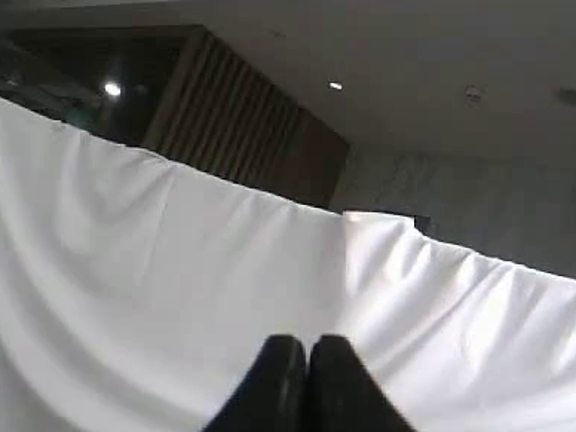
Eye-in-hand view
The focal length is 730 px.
Point <207, 15> lies at roughly 3.84 metres from the camera.
Along the camera's viewing axis, point <49, 39> is 4.58 metres out.
The real-world distance between point <120, 202> and point <76, 66> is approximately 3.08 metres.
From the viewpoint of this photo, point <98, 187> is 1.74 metres away.
The z-distance from the camera to point <120, 202> is 1.70 metres.
Point <76, 66> sits 4.51 metres from the camera.
The distance from the camera to point <434, 208> is 4.47 metres.
The camera is separated from point <273, 17> by 3.60 metres.
